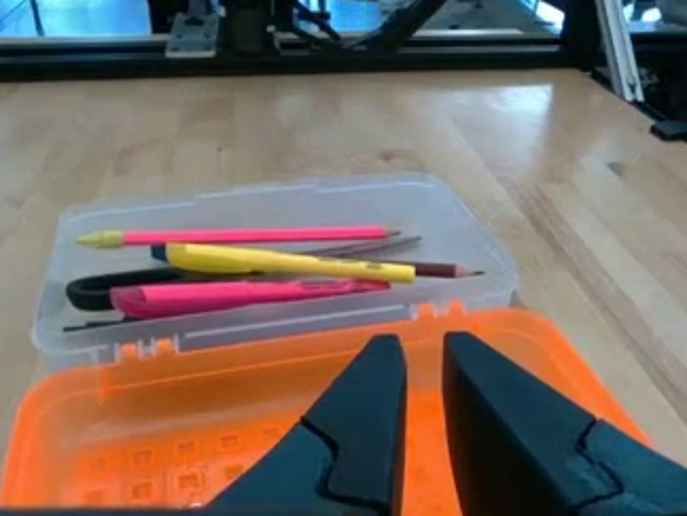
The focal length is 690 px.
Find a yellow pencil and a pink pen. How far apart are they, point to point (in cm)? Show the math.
Yellow pencil: at (285, 262), depth ≈ 36.5 cm
Pink pen: at (238, 296), depth ≈ 33.7 cm
Difference in the image plane ≈ 2.5 cm
Depth difference = 36.5 - 33.7 = 2.8 cm
Straight-line distance = √(difference in the image plane² + depth difference²) = √(2.5² + 2.8²) = 3.8 cm
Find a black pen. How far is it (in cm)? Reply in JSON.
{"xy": [81, 294], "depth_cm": 34.2}
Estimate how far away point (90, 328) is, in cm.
33.0
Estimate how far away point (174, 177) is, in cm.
50.4
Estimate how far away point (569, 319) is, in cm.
36.1
